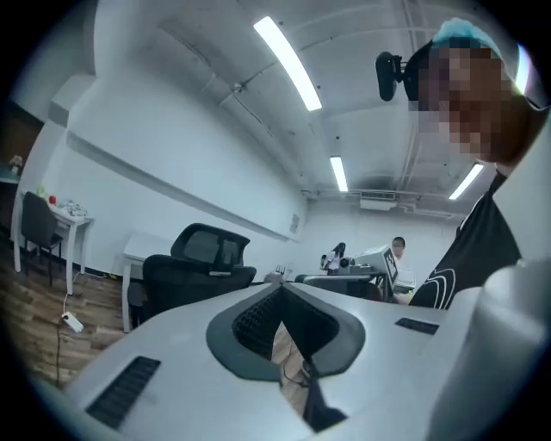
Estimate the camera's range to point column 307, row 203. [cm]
440.3 cm
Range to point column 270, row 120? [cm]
200.0 cm
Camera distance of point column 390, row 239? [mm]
2785 mm
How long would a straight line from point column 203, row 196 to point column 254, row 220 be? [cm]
110.5 cm
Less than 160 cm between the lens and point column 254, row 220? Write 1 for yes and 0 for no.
0
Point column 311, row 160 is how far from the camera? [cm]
281.6 cm
